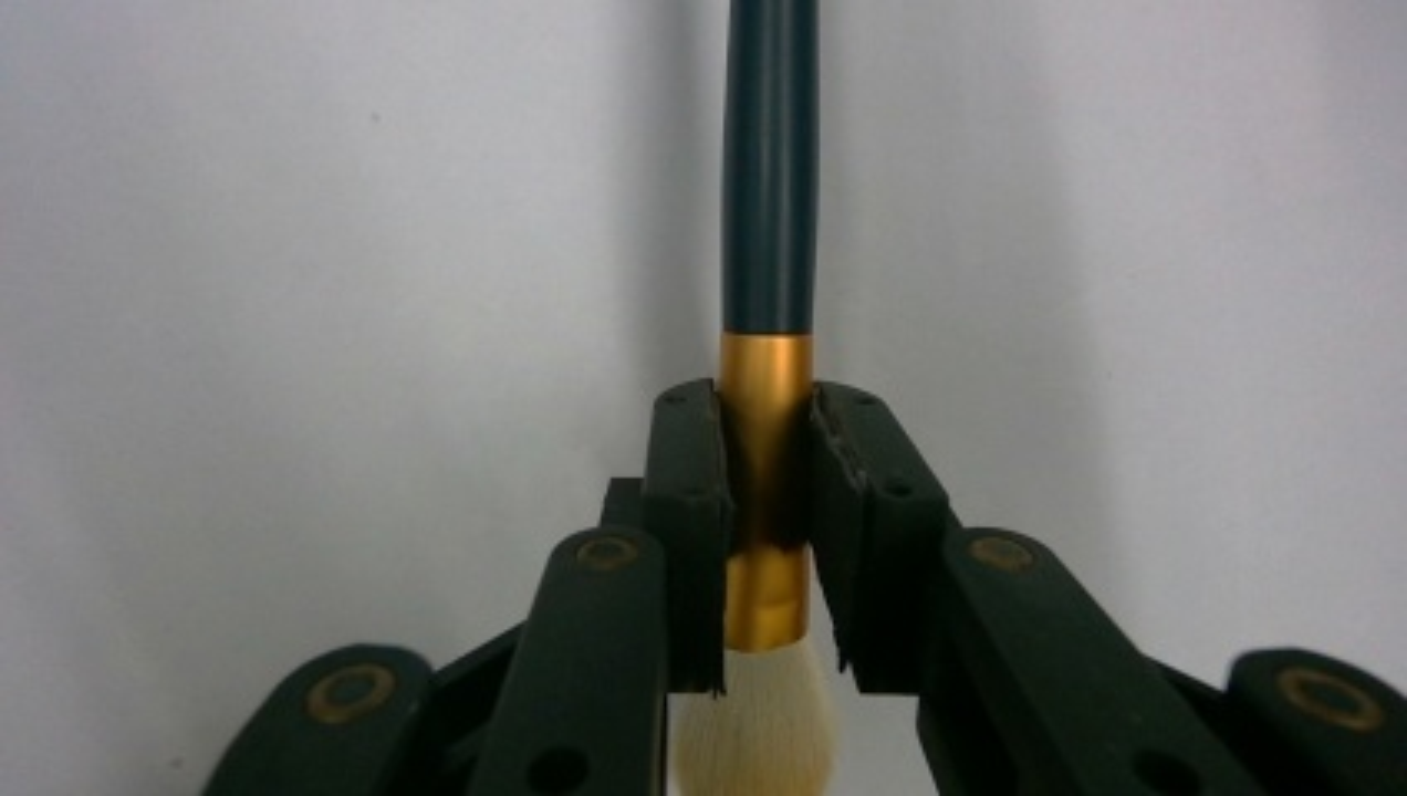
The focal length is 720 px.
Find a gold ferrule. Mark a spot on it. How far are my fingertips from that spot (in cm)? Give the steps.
Where the fingertips would meet: pixel (759, 439), depth ≈ 11.2 cm
Gold ferrule: pixel (764, 373), depth ≈ 8.4 cm
Ahead = object depth − fingertip depth = 8.4 − 11.2 = -2.8 cm
Right of the fingertips ≈ -0.2 cm
Down from the fingertips ≈ -0.9 cm
Total distance = √(ahead² + right² + down²) = √((-2.8)² + (-0.2)² + (-0.9)²) = 2.9 cm
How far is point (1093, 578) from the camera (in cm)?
14.6
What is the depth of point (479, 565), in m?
0.130
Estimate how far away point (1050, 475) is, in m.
0.141
